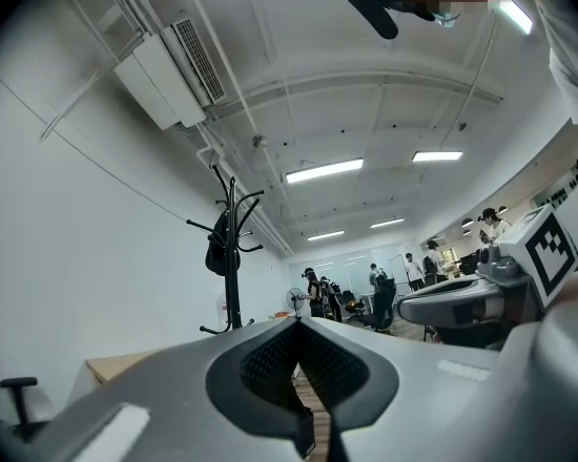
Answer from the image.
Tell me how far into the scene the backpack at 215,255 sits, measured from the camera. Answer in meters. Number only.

0.63

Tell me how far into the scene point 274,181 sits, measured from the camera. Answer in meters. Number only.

3.44

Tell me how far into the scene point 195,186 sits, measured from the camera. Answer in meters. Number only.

2.00

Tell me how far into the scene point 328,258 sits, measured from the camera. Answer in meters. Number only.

5.16

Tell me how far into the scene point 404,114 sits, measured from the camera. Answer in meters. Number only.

2.01

